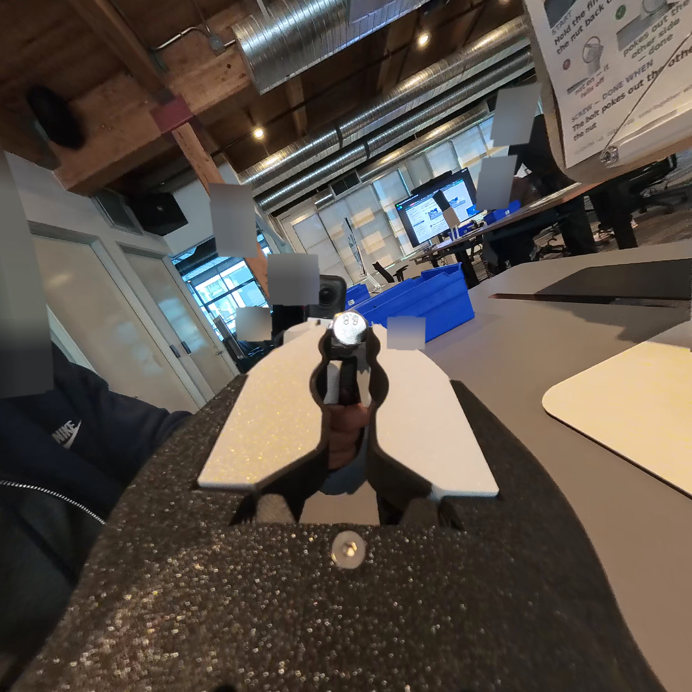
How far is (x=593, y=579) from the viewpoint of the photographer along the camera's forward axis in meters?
0.05

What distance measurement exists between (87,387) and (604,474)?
513 millimetres

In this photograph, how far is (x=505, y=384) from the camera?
29.6cm

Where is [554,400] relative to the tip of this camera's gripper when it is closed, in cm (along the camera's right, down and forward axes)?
(16.8, 5.3, 9.2)

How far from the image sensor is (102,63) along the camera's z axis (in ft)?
7.89

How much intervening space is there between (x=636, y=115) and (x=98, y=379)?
1.916 feet

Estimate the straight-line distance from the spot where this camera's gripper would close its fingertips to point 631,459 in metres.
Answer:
0.18

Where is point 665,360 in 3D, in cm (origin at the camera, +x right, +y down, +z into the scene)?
(24.0, 1.1, 21.8)

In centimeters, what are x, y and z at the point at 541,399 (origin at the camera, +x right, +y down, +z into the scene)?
(16.8, 4.6, 25.0)

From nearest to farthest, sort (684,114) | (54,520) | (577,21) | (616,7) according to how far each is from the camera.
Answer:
(684,114), (616,7), (577,21), (54,520)

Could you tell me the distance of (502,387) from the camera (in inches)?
11.52

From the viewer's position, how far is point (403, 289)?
2.307ft

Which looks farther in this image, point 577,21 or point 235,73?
point 235,73

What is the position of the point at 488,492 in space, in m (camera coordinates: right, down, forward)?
(0.031, 0.032, 0.064)

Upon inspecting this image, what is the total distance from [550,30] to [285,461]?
0.36 m

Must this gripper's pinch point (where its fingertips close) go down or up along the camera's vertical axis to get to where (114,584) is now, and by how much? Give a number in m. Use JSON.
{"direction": "down", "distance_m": 0.048}

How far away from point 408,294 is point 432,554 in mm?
475

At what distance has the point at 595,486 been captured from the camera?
16.4 cm

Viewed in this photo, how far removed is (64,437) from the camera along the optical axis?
318mm

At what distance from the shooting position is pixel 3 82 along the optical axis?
219.1 cm

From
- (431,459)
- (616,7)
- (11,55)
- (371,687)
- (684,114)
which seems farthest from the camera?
(11,55)

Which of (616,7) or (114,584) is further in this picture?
(616,7)

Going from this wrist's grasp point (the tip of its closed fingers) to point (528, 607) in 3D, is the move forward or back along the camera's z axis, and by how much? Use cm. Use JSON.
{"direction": "back", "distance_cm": 10.0}

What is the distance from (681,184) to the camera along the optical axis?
3.56m

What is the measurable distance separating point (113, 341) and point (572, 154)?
3.13 m

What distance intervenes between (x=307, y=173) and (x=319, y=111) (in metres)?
0.85

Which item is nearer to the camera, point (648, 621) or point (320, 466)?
point (320, 466)
